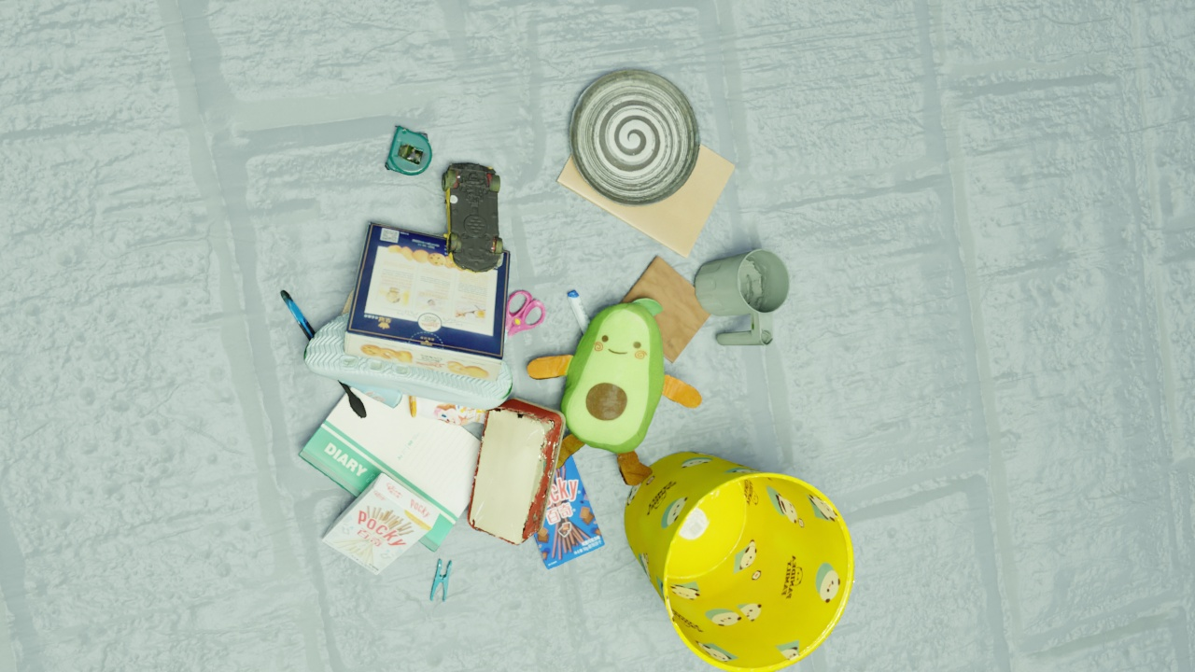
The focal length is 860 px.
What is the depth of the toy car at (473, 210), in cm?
106.4
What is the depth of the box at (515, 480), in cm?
106.5
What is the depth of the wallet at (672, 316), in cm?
116.5
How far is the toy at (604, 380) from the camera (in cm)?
110.0
